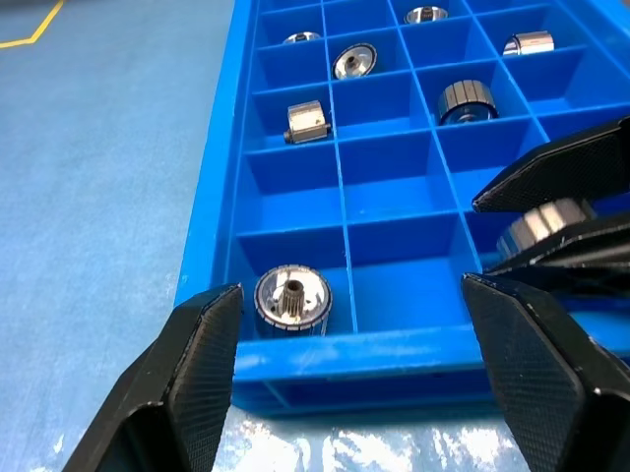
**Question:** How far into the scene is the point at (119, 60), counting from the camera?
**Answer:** That's 387 mm.

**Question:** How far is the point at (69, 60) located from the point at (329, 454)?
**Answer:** ~456 mm

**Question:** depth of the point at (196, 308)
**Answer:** Somewhere near 81 mm.

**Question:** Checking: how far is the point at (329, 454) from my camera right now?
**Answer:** About 160 mm from the camera.

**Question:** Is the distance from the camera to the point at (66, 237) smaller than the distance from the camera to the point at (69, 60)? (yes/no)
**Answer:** Yes

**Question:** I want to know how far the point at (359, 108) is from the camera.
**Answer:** The point at (359, 108) sits about 255 mm away.

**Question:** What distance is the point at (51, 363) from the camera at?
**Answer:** 208 mm or so.

